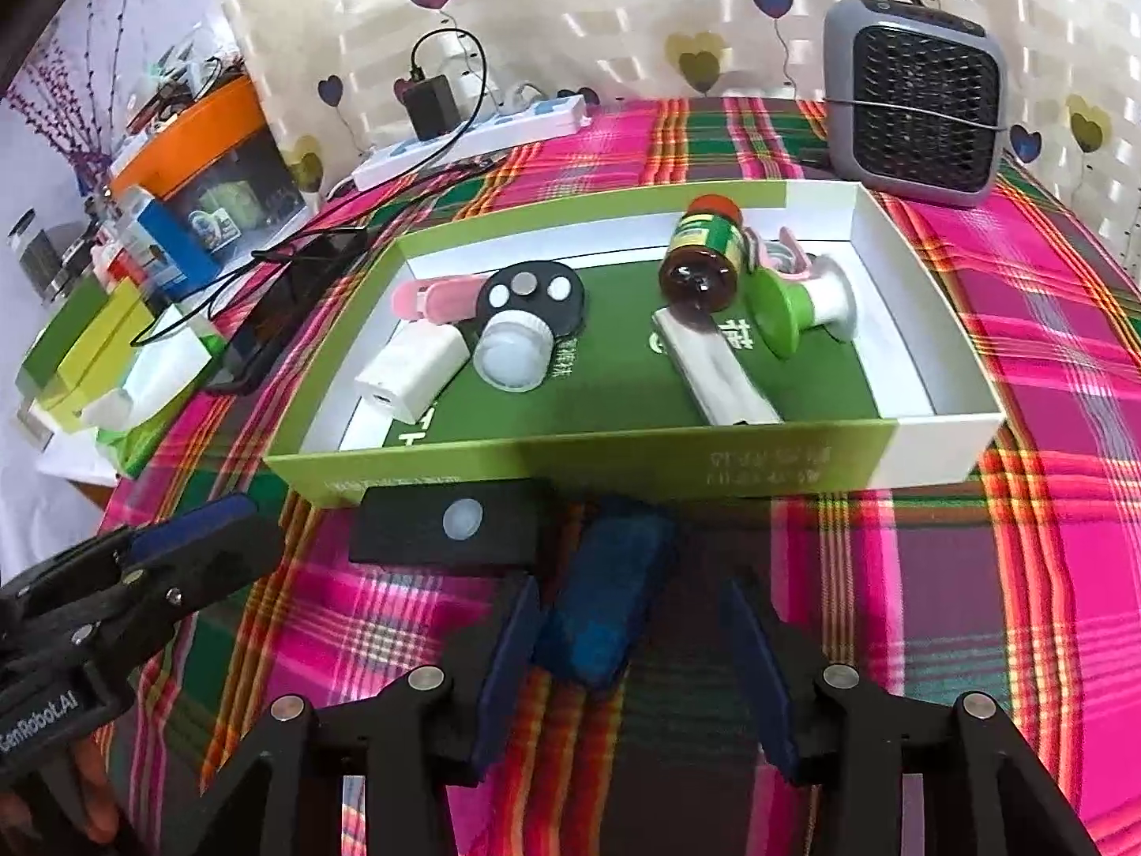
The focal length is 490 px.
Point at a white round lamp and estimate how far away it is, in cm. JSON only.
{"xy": [514, 347], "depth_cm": 16.2}
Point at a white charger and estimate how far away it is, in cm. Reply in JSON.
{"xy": [407, 373], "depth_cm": 16.8}
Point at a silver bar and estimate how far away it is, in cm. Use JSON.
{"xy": [715, 377], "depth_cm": 15.6}
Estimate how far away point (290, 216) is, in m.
0.435
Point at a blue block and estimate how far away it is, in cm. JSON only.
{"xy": [603, 610], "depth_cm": 11.7}
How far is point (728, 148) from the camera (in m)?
0.304
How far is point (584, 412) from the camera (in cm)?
16.9
